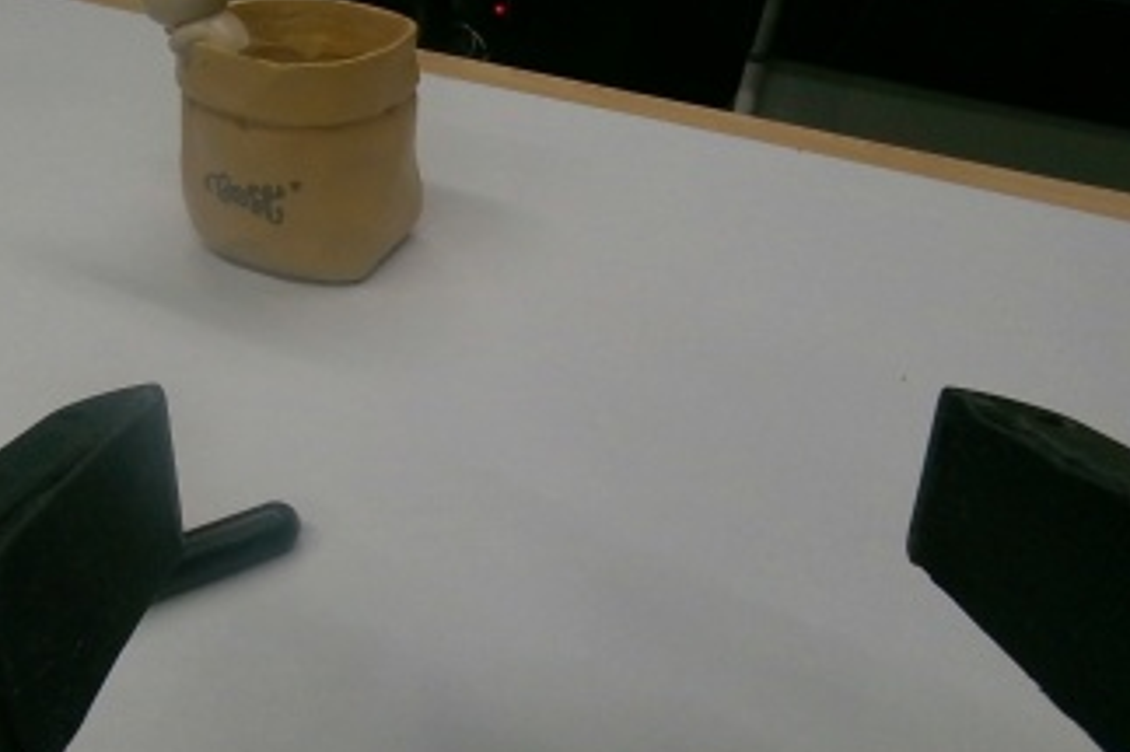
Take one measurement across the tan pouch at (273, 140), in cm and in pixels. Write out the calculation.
Real size: about 7.6 cm
Edges: (182, 143), (412, 136)
Size in the image = sqrt((412 - 182)^2 + (143 - 136)^2) = 230 px
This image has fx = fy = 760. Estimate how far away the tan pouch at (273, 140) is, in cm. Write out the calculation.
Distance = focal length * real size / size in the image = 760 * 7.6 / 230 = 25.1 cm
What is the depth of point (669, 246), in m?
0.297
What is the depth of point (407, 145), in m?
0.259
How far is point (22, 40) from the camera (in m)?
0.464
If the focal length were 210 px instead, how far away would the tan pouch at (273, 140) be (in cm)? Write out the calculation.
Distance = focal length * real size / size in the image = 210 * 7.6 / 230 = 6.9 cm
